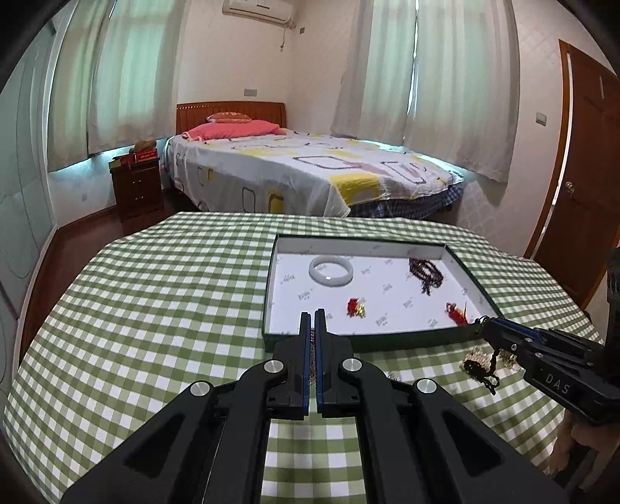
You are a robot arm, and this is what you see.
Estimate how far from the lens pixel (367, 158) is. Measure in cm. No need to be exact.
I'd estimate 112 centimetres.
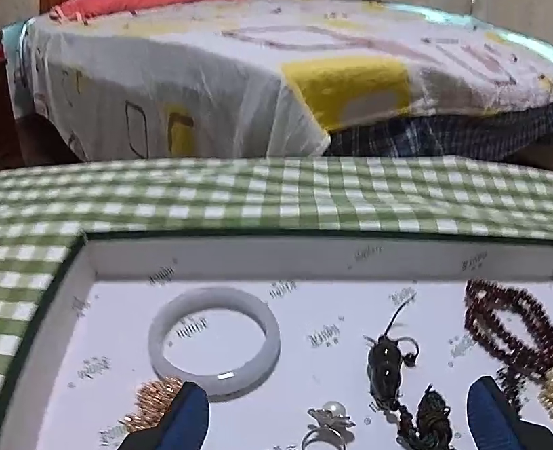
Estimate how far from the lens pixel (236, 113) is. Measure in cm. No need to be exact.
I'd estimate 51 centimetres.
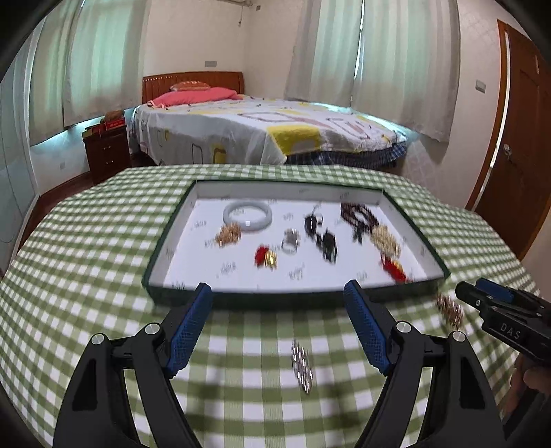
Estimate how far from the lens pixel (449, 140) is. Measure in cm. No need to be exact.
I'd estimate 112 centimetres.
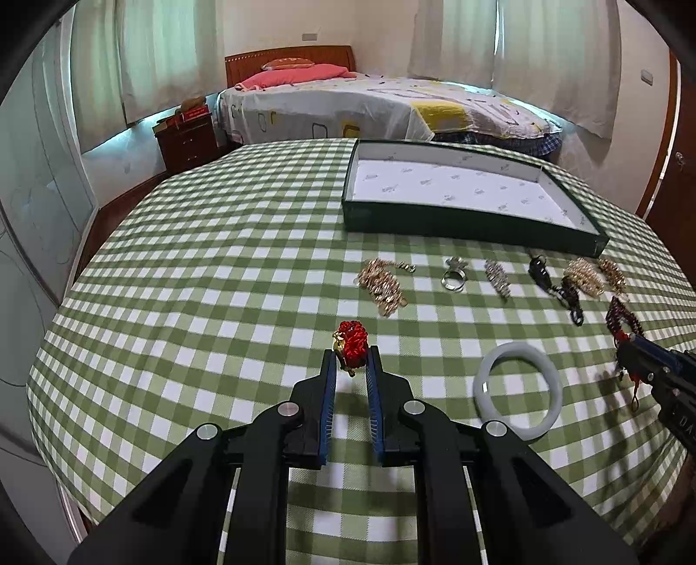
Estimate how far from the lens pixel (275, 201) is. Measure in cm. No need to be exact.
I'd estimate 30 centimetres.
